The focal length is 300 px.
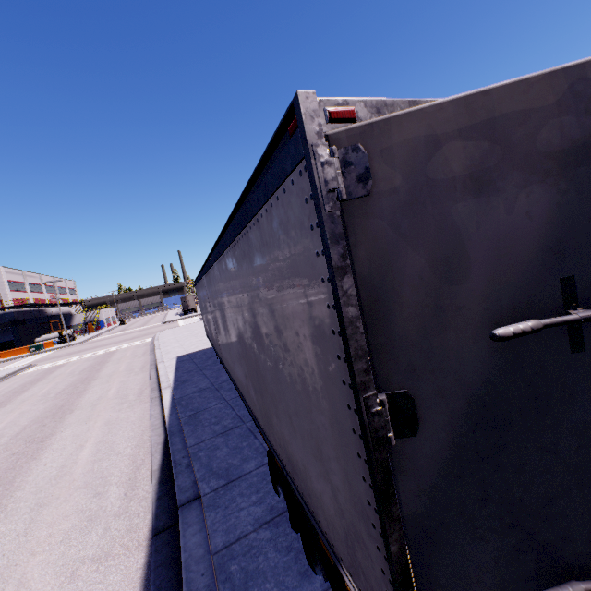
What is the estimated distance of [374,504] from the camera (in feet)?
4.46

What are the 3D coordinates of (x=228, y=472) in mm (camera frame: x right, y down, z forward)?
(-1135, 2999, 5012)

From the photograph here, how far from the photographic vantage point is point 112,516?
16.2ft

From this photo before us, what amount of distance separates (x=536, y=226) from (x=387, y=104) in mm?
802

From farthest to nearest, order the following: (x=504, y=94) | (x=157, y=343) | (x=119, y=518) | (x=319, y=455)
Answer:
(x=157, y=343)
(x=119, y=518)
(x=319, y=455)
(x=504, y=94)

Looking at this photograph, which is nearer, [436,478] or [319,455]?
[436,478]

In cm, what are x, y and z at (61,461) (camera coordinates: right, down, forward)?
(-581, 412, 734)

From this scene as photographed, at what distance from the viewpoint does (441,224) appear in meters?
1.18

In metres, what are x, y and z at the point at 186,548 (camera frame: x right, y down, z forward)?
(-1.35, 3.12, 3.65)

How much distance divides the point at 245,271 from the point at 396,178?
1908 mm

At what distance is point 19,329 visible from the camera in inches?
2009

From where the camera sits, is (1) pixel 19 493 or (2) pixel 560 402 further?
(1) pixel 19 493

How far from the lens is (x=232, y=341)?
5184mm

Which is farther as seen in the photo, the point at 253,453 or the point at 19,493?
the point at 19,493

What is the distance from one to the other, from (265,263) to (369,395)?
1232mm

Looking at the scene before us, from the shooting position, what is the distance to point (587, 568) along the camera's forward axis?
4.06ft

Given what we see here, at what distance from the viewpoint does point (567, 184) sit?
1.11 meters

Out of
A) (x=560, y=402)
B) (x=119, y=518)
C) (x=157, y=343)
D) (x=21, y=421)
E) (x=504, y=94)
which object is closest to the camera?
(x=504, y=94)

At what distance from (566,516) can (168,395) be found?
10.3 metres

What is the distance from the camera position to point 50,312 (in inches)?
2564

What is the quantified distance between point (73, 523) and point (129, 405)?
19.3 feet

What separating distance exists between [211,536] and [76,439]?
23.5 ft

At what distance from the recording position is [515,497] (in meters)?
1.25
